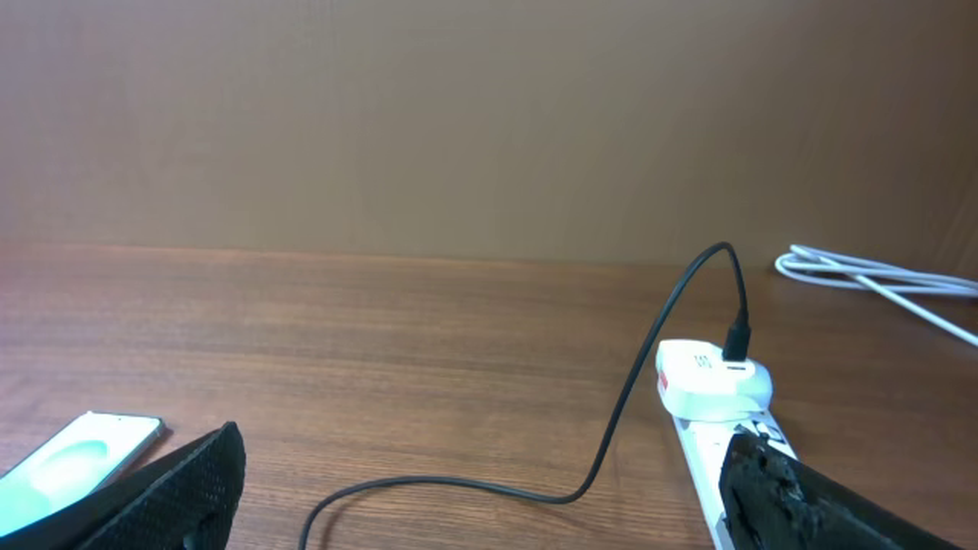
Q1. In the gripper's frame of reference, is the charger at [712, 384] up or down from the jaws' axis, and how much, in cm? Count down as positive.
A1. 13.2

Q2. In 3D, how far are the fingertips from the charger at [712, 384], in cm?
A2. 28.1

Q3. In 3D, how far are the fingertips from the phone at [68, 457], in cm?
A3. 37.9

